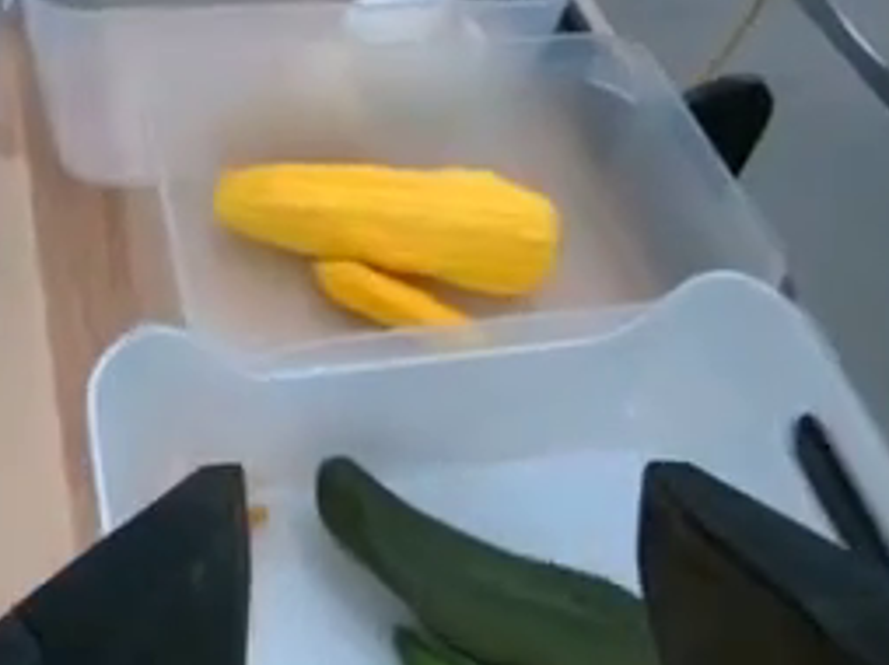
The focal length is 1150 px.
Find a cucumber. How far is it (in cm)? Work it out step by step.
Position in the image: (519, 607)
Edge pixels: (473, 661), (523, 557)
Apparent size = sqrt((523 - 473)**2 + (661 - 557)**2) = 115 px
True size ~ 3.1 cm
Depth = focal length * true size / apparent size = 1150 * 3.1 / 115 = 31.0 cm
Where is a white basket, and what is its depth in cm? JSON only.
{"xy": [225, 393], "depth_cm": 30.6}
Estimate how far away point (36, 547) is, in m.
0.329
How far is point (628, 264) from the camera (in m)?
0.435
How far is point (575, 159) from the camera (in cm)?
45.0
